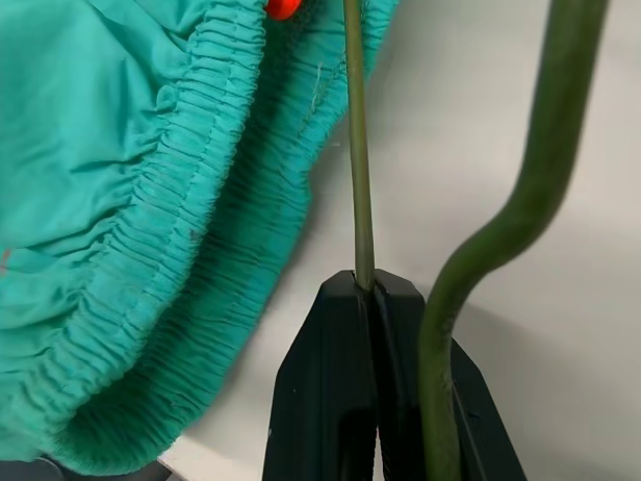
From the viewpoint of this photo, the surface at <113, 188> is 94mm away.
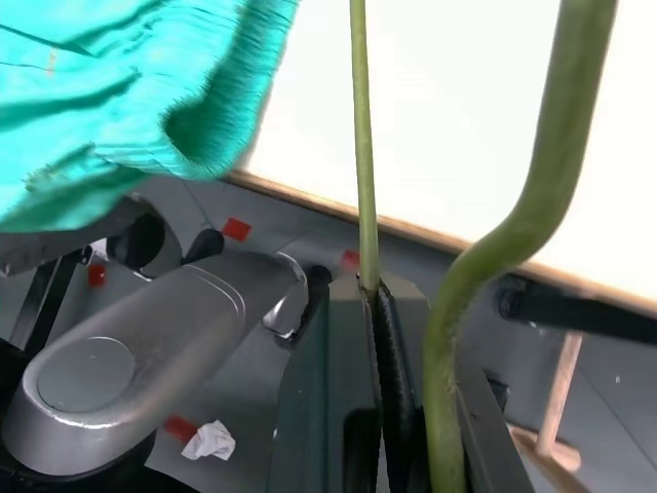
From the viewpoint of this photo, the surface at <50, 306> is 869mm away.
